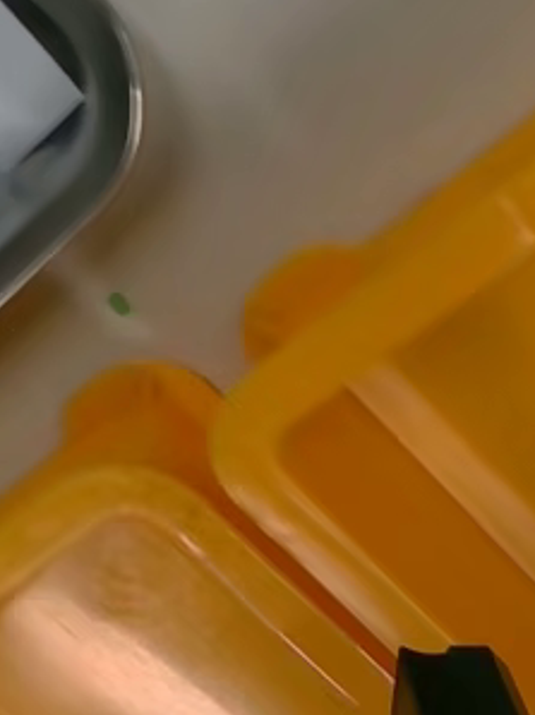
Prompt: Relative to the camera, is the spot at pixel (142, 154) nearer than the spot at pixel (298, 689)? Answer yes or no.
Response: Yes

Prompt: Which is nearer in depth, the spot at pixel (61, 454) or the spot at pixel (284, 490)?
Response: The spot at pixel (284, 490)

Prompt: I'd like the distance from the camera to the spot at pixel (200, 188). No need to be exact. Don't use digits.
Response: Twenty-six centimetres

